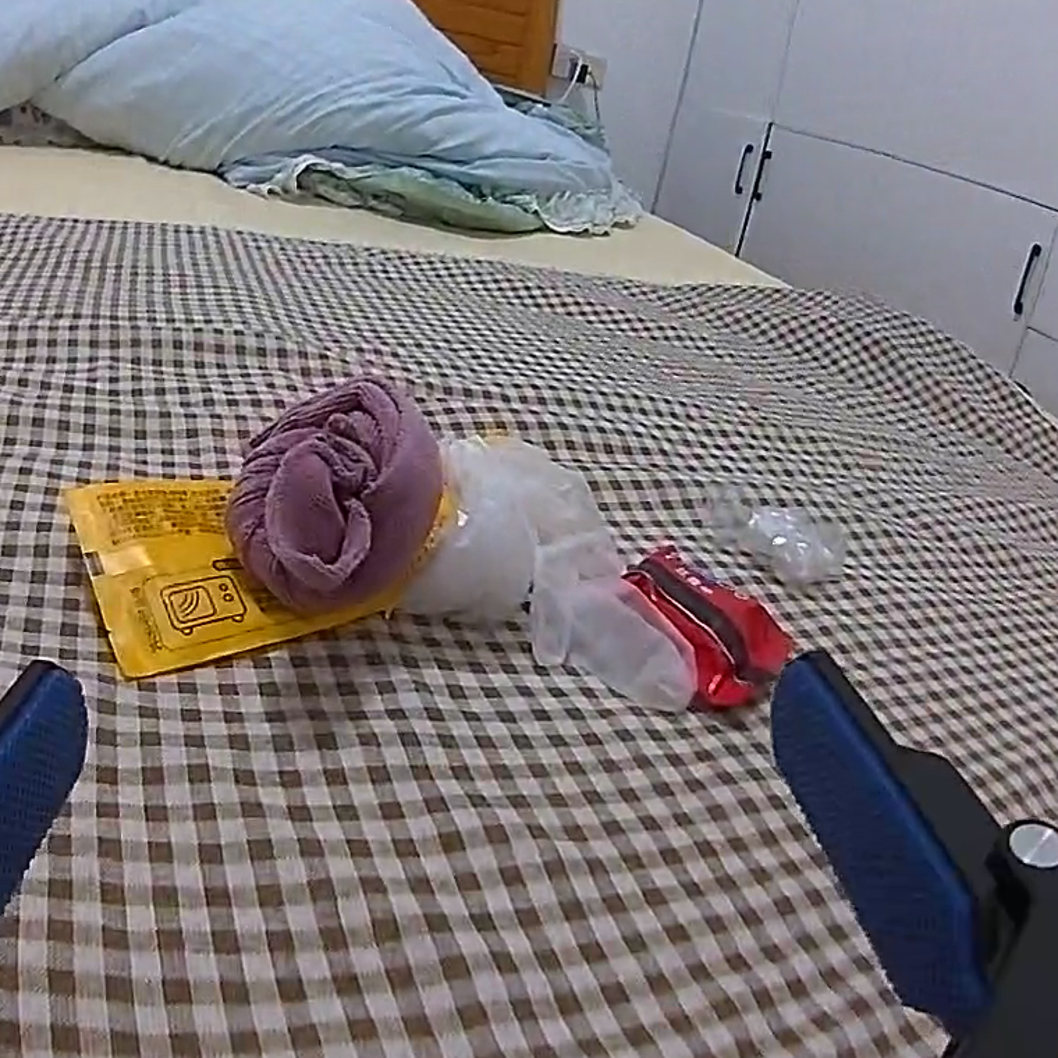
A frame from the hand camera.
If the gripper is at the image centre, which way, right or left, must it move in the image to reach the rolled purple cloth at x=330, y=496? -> left
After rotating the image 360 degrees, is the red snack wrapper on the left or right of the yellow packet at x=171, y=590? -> right
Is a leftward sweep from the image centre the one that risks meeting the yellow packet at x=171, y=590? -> yes
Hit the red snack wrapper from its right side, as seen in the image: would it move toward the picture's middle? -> yes
